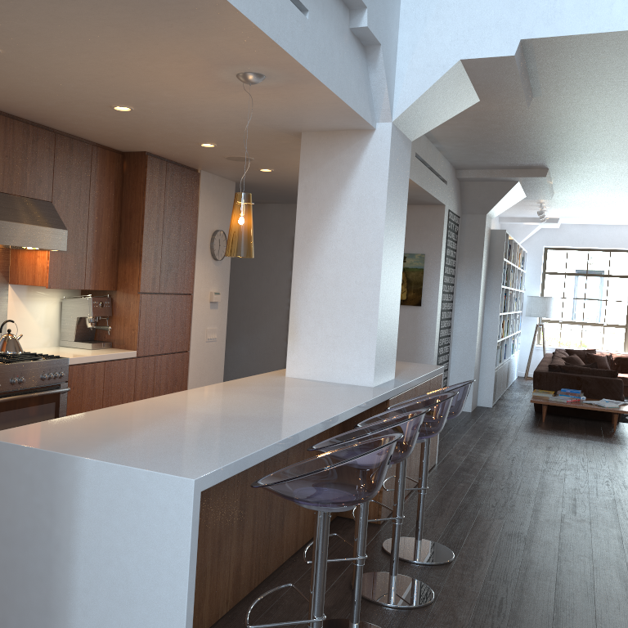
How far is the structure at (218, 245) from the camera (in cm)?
714.1
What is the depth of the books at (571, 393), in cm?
932.1
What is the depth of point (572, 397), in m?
9.30
